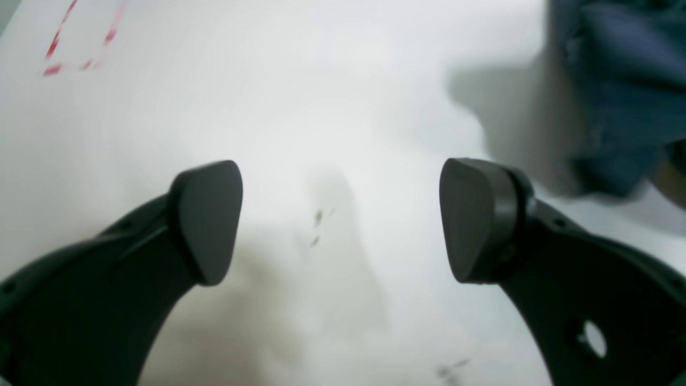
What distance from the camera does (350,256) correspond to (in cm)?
19.7

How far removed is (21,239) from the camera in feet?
0.785

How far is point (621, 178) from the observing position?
0.183 m

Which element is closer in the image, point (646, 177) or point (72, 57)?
point (646, 177)

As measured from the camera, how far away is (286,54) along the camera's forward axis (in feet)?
0.900

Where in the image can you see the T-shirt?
(616, 96)

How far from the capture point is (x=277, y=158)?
0.234 m

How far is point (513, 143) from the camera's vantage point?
0.208 m

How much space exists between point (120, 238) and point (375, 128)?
193 millimetres

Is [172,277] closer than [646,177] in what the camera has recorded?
Yes

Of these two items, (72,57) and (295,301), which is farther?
(72,57)

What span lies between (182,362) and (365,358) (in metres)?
0.119

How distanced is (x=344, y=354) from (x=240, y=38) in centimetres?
29.6

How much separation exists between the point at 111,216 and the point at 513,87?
33.4cm

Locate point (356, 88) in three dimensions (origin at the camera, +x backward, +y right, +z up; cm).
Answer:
(-24.6, 0.7, 9.1)

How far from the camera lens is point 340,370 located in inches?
6.81

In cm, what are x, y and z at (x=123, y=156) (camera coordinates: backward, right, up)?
(-25.6, -19.9, 3.5)

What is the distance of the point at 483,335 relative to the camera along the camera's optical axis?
17.0 cm
